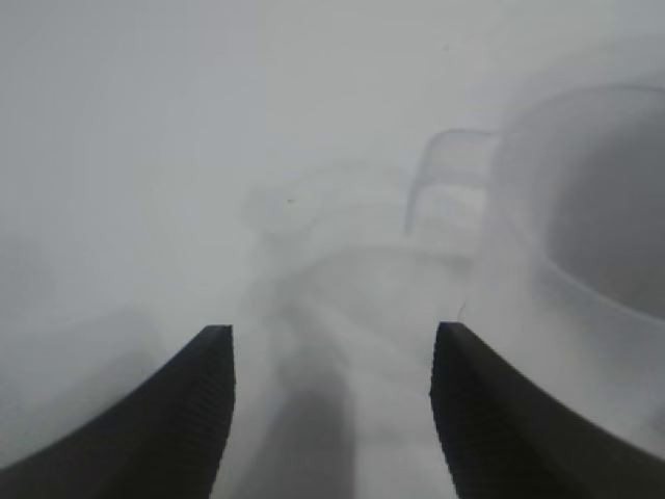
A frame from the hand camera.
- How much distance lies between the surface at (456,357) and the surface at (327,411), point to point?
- 7 centimetres
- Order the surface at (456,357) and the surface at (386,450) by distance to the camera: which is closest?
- The surface at (456,357)
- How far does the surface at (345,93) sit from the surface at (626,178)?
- 13 centimetres
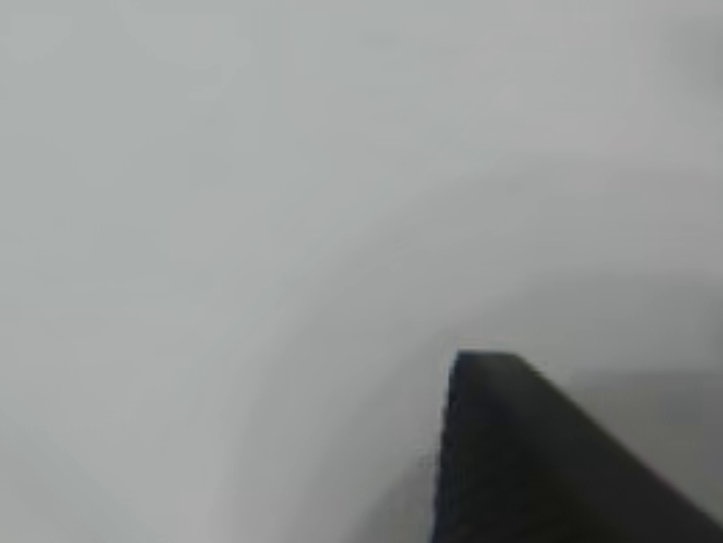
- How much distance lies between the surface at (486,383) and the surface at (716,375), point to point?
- 25 centimetres
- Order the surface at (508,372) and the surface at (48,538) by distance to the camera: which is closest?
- The surface at (508,372)
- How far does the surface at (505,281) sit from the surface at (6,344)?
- 12 centimetres
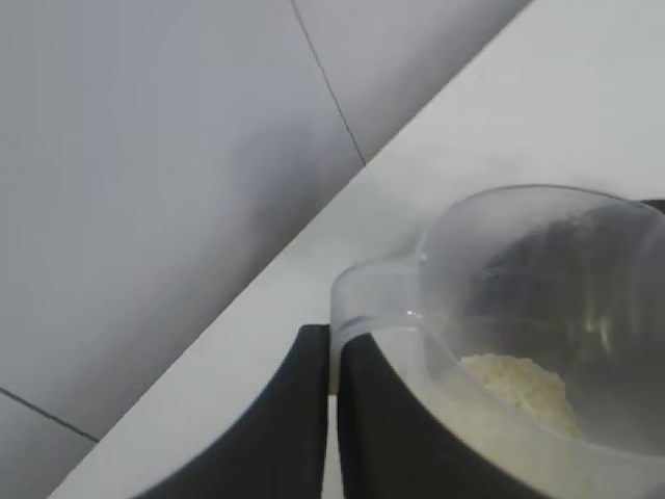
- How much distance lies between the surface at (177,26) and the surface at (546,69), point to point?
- 33 centimetres
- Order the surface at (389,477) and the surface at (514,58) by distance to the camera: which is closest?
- The surface at (389,477)
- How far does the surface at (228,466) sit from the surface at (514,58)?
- 55 centimetres
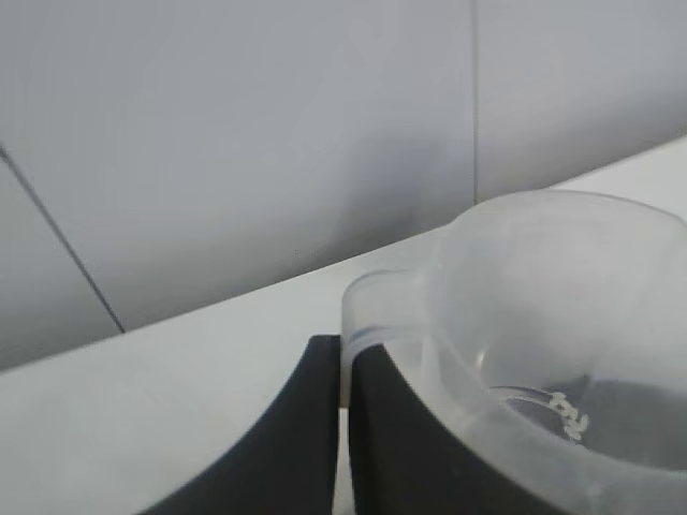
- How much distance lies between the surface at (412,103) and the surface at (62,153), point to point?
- 29 centimetres
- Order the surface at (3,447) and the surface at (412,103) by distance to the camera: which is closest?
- The surface at (3,447)
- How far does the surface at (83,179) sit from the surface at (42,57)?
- 10 centimetres
